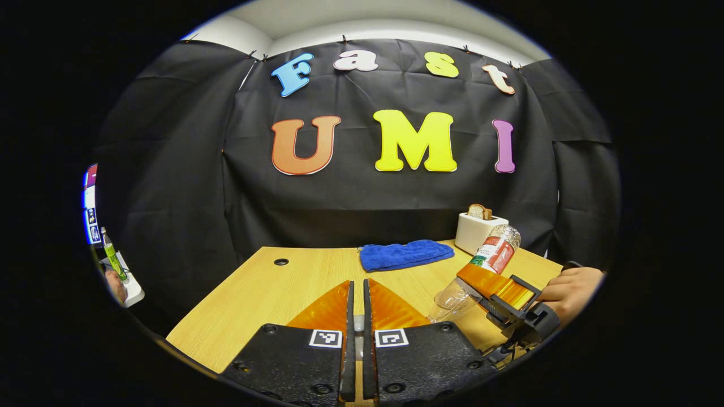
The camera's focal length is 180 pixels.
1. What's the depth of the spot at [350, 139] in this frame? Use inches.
26.4
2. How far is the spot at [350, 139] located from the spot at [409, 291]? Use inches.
24.9
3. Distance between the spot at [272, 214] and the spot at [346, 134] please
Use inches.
18.9
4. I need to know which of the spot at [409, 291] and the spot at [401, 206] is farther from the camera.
spot at [401, 206]
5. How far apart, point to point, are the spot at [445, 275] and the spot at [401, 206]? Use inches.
13.2
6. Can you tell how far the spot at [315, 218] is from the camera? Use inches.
27.3
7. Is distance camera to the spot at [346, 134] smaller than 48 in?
yes
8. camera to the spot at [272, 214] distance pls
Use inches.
27.2
